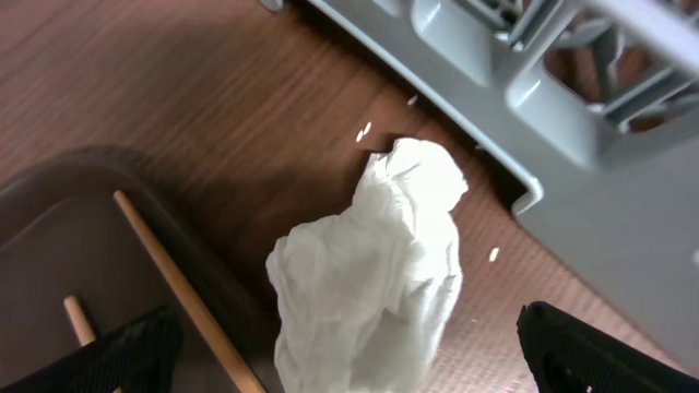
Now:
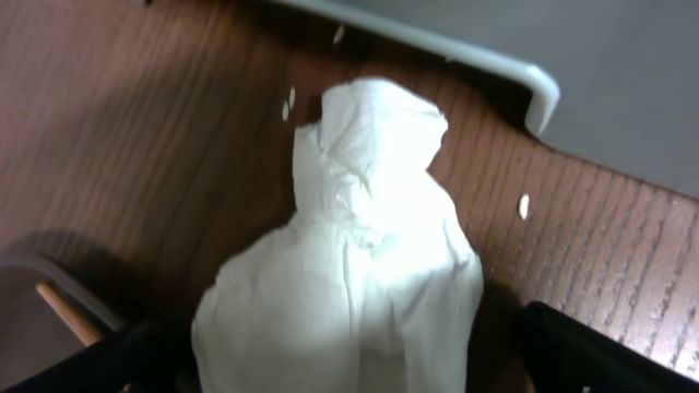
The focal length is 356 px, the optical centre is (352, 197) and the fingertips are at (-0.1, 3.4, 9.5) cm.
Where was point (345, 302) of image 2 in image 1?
[385, 274]
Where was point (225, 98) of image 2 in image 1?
[316, 107]
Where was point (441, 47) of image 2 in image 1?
[479, 138]
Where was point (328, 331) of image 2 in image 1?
[371, 288]
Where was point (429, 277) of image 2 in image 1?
[431, 277]
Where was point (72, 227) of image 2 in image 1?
[152, 153]
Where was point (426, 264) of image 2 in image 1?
[432, 268]
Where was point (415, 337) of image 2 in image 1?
[416, 311]
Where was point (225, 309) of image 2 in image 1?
[299, 254]
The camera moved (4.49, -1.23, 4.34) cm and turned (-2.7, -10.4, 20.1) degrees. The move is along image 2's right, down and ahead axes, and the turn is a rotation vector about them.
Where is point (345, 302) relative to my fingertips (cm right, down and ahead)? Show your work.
In image 1: (385, 274)
Lens distortion: small
Corrected for the turn = (385, 274) rotated by (2.7, 10.4, -20.1) degrees = (473, 232)
Shift in x = 473 − 345 = 128 px
Pixels from centre = 473 − 352 = 121 px
Depth = (focal length × move right − pixels from centre × move ahead) ÷ shift = (356 × 4.49 − 121 × 4.34) ÷ 128 = (1598.44 − 525.14) ÷ 128 = 1073.3 ÷ 128 = 8.4 cm
Right of the camera = (x − centre x) × depth ÷ focal length = (345 − 352) × 8.4 ÷ 356 = -0.2 cm
Down from the camera = (y − centre y) × depth ÷ focal length = (302 − 197) × 8.4 ÷ 356 = 2.5 cm
Offset = (right, down, depth) − fingertips = (-0.2, 2.5, 8.4) − (-0.1, 3.4, 9.5) = (-0.1, -0.9, -1.1) cm
Would the fingertips close on that exact spot? maybe
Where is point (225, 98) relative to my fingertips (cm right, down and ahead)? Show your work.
In image 1: (316, 107)
Lens distortion: small
Corrected for the turn = (316, 107) rotated by (2.7, 10.4, -20.1) degrees = (348, 97)
Shift in x = 348 − 225 = 123 px
Pixels from centre = 348 − 352 = -4 px
Depth = (focal length × move right − pixels from centre × move ahead) ÷ shift = (356 × 4.49 − (-4) × 4.34) ÷ 123 = (1598.44 − (-17.36)) ÷ 123 = 1615.8 ÷ 123 = 13.1 cm
Right of the camera = (x − centre x) × depth ÷ focal length = (225 − 352) × 13.1 ÷ 356 = -4.7 cm
Down from the camera = (y − centre y) × depth ÷ focal length = (98 − 197) × 13.1 ÷ 356 = -3.6 cm
Offset = (right, down, depth) − fingertips = (-4.7, -3.6, 13.1) − (-0.1, 3.4, 9.5) = (-4.6, -7.0, 3.6) cm
Would the fingertips close on that exact spot? no
